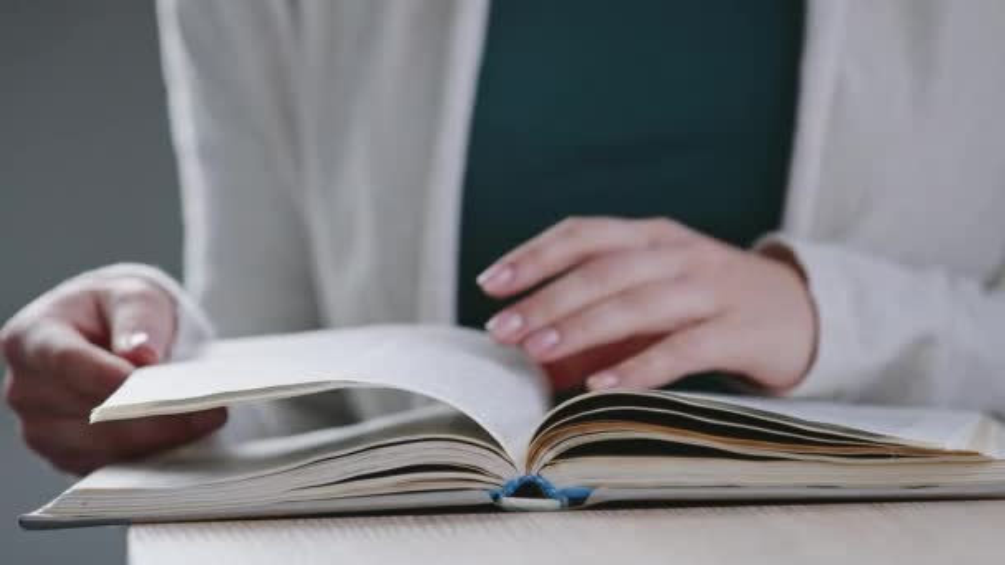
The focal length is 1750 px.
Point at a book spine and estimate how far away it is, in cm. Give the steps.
Location: (538, 494)
Edges: (490, 493), (589, 496)
Span in pixels = √((589 - 490)² + (496 - 493)²) = 99 px
Real span ≈ 2.8 cm
Depth = focal length × real span / span in pixels = 1750 × 2.8 / 99 = 49.5 cm
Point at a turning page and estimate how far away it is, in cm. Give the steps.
Location: (349, 365)
Edges: (95, 408), (544, 379)
Span in pixels = √((544 - 95)² + (408 - 379)²) = 450 px
Real span ≈ 13.9 cm
Depth = focal length × real span / span in pixels = 1750 × 13.9 / 450 = 54.1 cm
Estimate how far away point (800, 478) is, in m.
0.503
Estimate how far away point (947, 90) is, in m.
0.752
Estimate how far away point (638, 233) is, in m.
0.636
